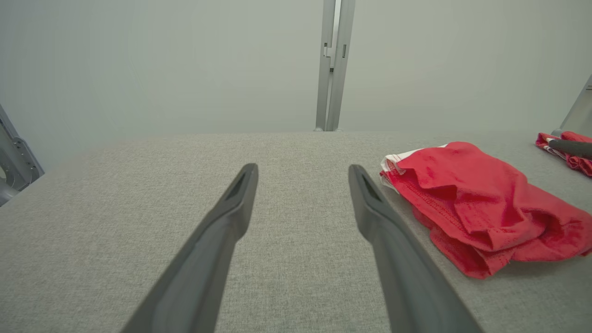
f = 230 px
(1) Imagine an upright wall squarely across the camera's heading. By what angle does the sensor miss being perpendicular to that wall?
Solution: 55 deg
